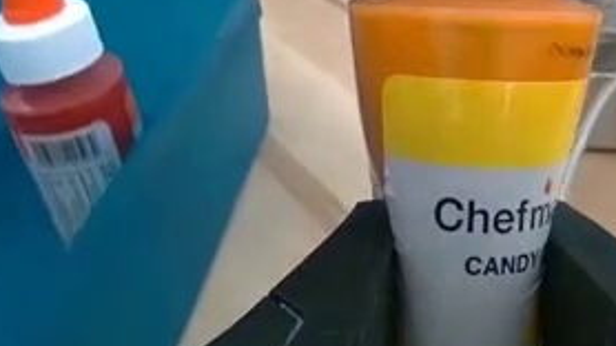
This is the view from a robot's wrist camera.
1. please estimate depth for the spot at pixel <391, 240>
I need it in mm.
Roughly 92 millimeters
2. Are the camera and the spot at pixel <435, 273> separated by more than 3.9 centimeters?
Yes
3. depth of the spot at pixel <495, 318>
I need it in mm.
Roughly 91 millimeters
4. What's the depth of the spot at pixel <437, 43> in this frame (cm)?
Roughly 8.1 centimeters
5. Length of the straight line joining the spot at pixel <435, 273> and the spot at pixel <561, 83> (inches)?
Roughly 1.1 inches
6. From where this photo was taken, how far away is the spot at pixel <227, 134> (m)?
Roughly 0.271 meters
